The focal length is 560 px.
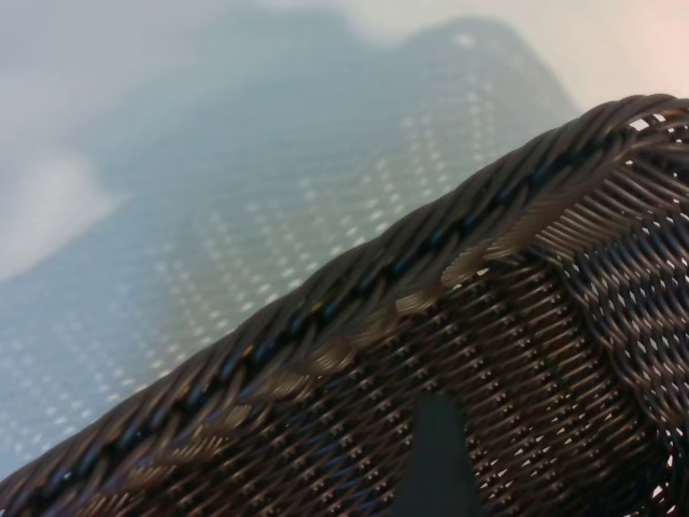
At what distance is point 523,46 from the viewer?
25.0cm

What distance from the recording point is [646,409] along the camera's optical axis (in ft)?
0.882

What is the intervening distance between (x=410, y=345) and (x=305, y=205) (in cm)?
7.9

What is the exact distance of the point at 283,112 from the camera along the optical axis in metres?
0.238

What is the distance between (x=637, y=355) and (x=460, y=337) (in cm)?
8.4

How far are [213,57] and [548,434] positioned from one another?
0.227 meters

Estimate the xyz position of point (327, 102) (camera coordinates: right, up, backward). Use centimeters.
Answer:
(-1.0, 6.1, -24.0)

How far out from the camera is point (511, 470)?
264 millimetres

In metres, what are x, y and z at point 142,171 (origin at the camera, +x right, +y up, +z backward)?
(-0.086, 0.030, -0.232)

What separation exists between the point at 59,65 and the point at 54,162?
0.039m

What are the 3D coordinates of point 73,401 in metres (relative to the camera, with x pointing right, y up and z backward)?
(-0.116, -0.066, -0.235)

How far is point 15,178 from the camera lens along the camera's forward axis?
8.87 inches

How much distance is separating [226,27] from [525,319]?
7.24 inches

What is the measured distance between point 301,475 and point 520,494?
10.5 centimetres

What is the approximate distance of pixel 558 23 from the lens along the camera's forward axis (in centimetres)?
25.2

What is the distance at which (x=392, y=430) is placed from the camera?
25.3cm

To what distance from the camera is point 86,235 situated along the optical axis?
231 mm

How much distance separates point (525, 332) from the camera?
10.19 inches
